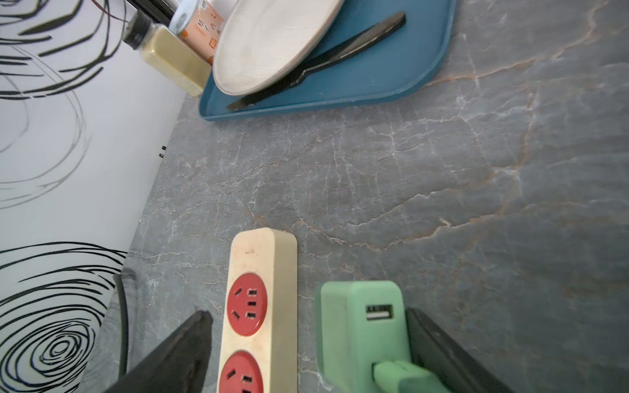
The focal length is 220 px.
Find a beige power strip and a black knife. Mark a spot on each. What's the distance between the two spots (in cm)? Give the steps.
Beige power strip: at (263, 254), depth: about 15.4 cm
Black knife: at (381, 30), depth: about 18.0 cm
Difference in the image plane: about 18.8 cm
Depth difference = 18.0 - 15.4 = 2.6 cm
Straight-line distance = sqrt(difference in the image plane^2 + depth difference^2) = sqrt(18.8^2 + 2.6^2) = 19.0 cm
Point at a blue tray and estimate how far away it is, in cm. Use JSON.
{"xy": [387, 72], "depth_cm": 17.3}
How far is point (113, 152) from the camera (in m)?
0.374
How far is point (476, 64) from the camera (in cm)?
14.1
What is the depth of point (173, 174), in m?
0.331
